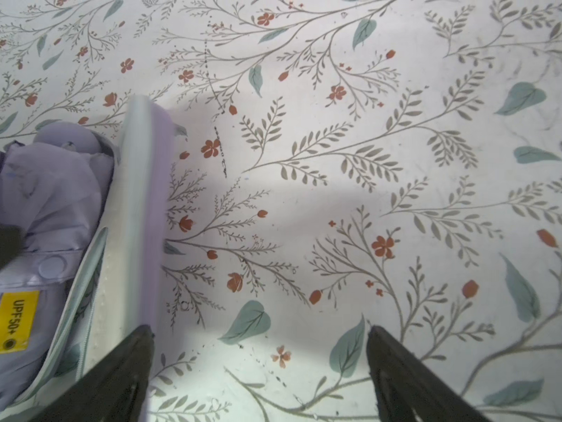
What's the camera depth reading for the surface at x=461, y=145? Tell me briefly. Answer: Approximately 6.6 inches.
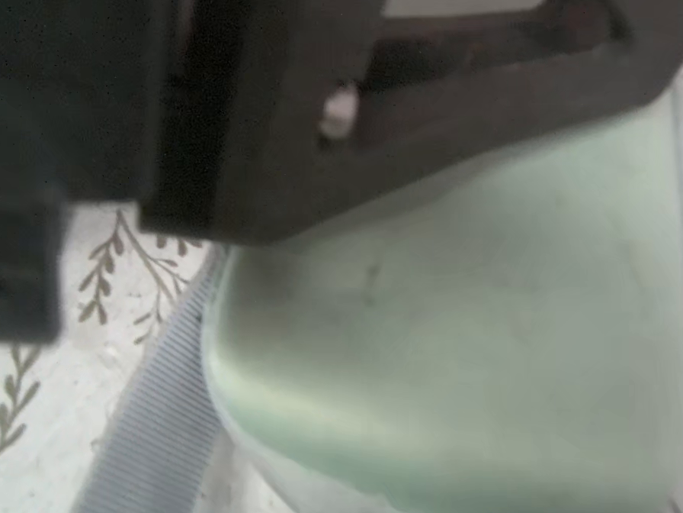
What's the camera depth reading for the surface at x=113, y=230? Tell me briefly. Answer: Approximately 5.7 inches.
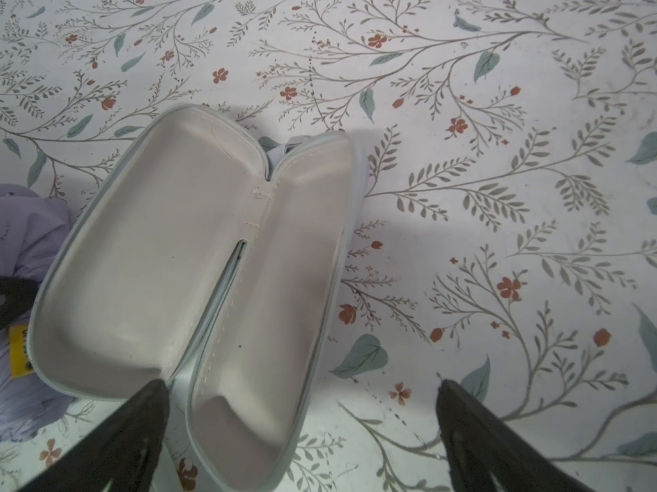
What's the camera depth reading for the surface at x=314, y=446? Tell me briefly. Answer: Approximately 6.2 inches.
